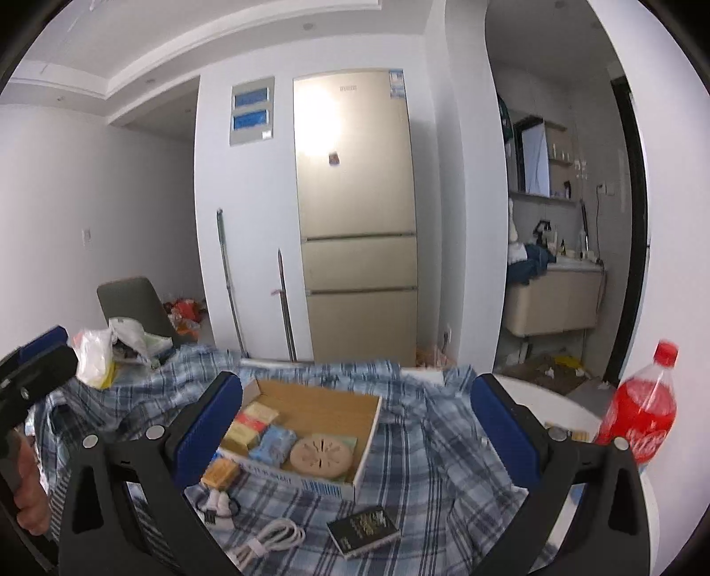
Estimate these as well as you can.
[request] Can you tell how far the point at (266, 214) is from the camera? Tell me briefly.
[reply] The point at (266, 214) sits 1.65 meters from the camera.
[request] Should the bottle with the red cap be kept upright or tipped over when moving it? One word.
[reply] Upright
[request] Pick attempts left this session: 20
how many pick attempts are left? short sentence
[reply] There are 20 pick attempts left.
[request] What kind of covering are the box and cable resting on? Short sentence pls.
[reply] They're on a blue plaid cloth.
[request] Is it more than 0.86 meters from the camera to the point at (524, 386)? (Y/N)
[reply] N
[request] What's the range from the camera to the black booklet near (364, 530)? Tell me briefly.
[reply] The depth of the black booklet near (364, 530) is 0.20 meters.
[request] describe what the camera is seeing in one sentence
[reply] A gripper's dark arms with blue pads reach over a table holding an open cardboard box of small items, a white cable and a small black item, with a tall fridge in the room behind.
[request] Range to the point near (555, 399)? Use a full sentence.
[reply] The z-distance from the camera to the point near (555, 399) is 0.38 meters.
